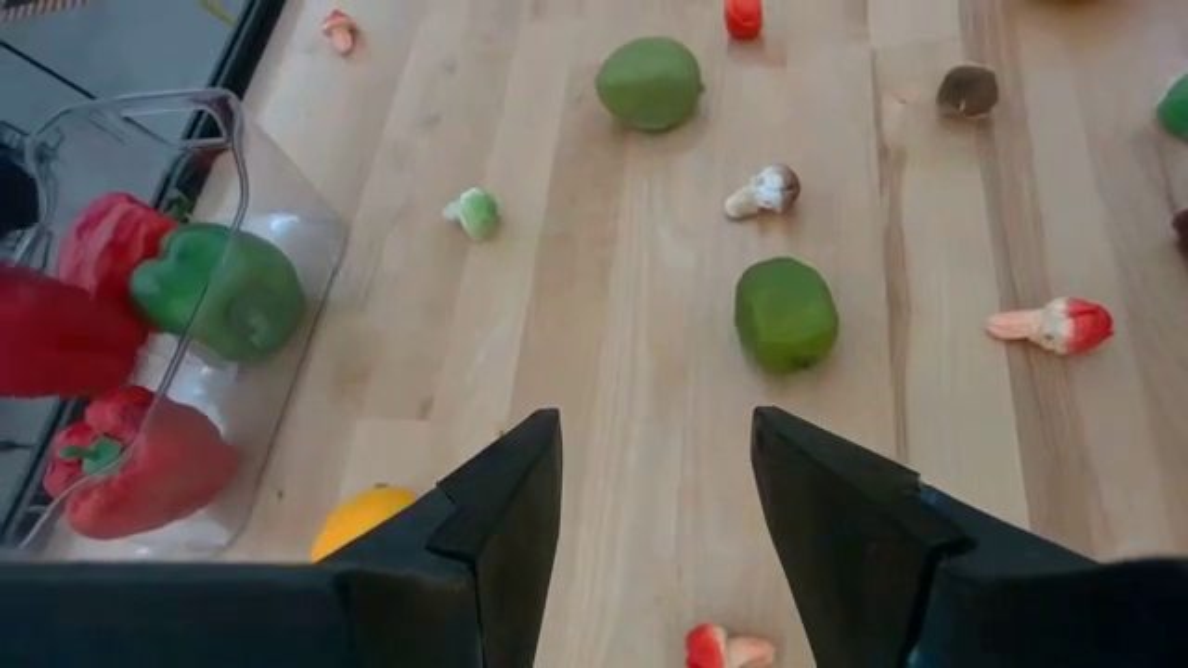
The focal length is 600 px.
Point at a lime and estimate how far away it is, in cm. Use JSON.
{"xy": [786, 312], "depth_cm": 26.2}
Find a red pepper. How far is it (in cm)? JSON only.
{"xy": [151, 488], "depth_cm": 29.7}
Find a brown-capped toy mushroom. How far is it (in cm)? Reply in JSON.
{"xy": [968, 95], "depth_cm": 30.2}
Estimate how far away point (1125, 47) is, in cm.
30.5
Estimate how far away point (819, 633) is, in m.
0.08
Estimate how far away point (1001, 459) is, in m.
0.25
